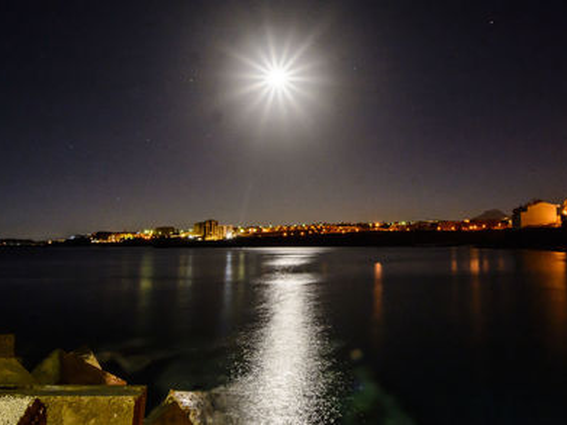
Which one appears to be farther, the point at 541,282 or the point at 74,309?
the point at 541,282

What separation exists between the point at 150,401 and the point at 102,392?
5070 mm

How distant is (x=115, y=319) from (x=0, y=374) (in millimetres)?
13154

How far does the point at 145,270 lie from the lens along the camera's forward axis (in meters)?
56.3

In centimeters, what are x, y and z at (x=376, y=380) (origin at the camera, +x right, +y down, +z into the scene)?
(202, 365, 952)

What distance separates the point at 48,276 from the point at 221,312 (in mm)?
36874

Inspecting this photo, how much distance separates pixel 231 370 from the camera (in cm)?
1053

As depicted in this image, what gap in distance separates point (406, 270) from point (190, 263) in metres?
39.3

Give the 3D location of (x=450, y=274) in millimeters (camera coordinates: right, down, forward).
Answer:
(14933, 5587, 38819)

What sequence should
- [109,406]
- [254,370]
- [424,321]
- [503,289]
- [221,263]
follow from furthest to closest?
[221,263], [503,289], [424,321], [254,370], [109,406]

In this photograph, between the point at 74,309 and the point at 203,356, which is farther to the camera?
the point at 74,309

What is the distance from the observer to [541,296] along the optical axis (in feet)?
73.0

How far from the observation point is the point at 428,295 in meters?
25.2

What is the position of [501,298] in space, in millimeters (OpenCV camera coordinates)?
(11443, 4505, 22645)

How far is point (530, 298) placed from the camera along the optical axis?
22044 mm

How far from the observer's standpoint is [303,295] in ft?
84.7

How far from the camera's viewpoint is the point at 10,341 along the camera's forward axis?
9.89 metres

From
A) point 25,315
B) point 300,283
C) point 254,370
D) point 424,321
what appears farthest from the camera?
point 300,283

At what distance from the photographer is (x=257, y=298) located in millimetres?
25201

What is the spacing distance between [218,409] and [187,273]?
42812mm

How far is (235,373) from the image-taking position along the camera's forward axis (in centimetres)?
1024

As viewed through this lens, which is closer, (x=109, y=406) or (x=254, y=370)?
(x=109, y=406)

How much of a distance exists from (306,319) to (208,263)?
57520 millimetres
